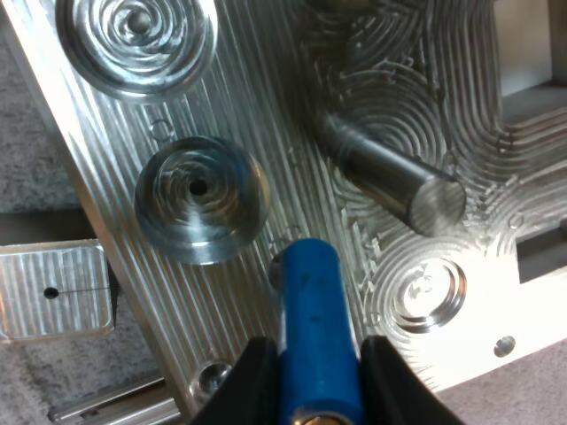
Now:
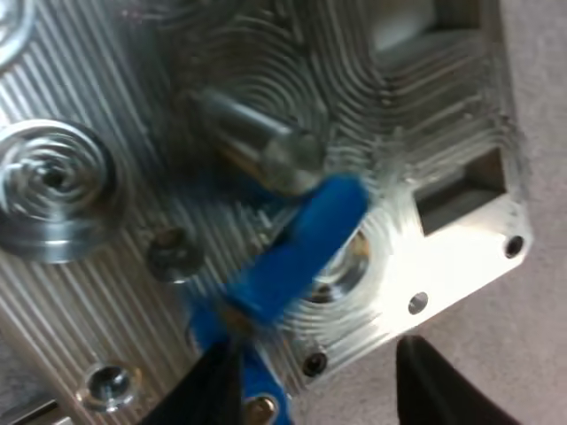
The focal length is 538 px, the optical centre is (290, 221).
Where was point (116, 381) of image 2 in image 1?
[221, 377]
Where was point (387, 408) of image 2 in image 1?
out of view
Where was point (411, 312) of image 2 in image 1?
[496, 353]
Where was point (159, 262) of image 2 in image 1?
[278, 274]
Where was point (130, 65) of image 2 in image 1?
[286, 98]
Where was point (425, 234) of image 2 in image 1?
[522, 280]
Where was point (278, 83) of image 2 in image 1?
[410, 124]
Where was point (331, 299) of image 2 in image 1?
[425, 330]
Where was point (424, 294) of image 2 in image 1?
[511, 338]
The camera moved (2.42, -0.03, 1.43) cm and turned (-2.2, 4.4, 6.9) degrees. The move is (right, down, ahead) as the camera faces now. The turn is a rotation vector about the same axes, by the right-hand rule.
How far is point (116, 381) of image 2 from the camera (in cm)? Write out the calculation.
In image 1: (221, 377)
Lens distortion: small
Without the rotation = (221, 377) rotated by (2.2, -4.4, -6.9) degrees = (198, 366)
Disparity in x = 198 - 116 = 82 px
Pixels from centre = 198 - 290 = -92 px
Depth = (focal length · move right - pixels from centre · move ahead) / disparity = (538 · 2.42 - (-92) · 1.43) / 82 = (1301.96 - (-131.56)) / 82 = 1433.52 / 82 = 17.5 cm
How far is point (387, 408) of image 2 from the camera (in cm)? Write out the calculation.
In image 1: out of view, so can't triangulate
Depth ≈ 31.1 cm
